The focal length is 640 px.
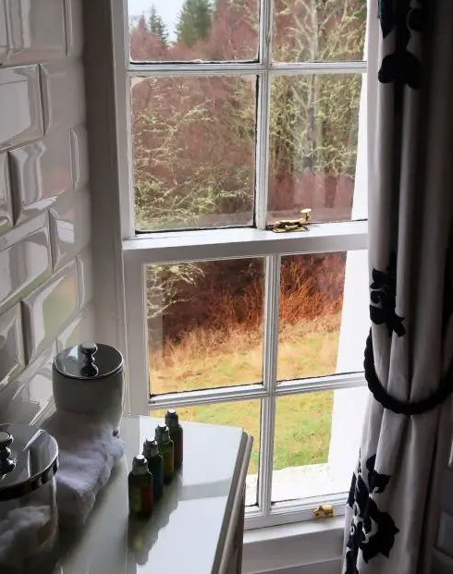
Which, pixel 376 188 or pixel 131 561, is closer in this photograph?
pixel 131 561

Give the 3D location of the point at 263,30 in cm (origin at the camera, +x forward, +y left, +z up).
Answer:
(128, -7, 51)

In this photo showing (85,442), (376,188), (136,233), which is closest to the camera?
(85,442)

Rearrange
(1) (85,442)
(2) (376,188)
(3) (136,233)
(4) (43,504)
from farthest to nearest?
(3) (136,233)
(2) (376,188)
(1) (85,442)
(4) (43,504)

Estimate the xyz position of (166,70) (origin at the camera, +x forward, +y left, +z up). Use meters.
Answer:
(1.25, 0.12, 0.42)

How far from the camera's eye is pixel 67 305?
3.61ft

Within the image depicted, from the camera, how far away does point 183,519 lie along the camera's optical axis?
2.70 ft

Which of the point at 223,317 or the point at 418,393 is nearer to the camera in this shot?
the point at 418,393

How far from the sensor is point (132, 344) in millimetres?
1382

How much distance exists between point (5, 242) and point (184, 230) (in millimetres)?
573

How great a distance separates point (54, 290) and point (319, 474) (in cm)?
95

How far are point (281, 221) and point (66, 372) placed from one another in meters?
0.68

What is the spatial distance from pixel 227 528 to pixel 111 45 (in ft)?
2.73

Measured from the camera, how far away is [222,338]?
146 centimetres

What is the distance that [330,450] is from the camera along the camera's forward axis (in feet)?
5.41

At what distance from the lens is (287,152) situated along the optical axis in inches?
54.4

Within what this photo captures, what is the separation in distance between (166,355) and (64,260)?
1.43ft

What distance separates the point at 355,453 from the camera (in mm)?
1631

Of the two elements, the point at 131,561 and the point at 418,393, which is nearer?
the point at 131,561

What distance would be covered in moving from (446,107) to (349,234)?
0.41m

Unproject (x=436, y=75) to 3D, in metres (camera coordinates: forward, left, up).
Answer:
(1.07, -0.35, 0.35)

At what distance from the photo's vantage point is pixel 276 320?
4.78 ft

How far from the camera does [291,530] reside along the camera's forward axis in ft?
5.30
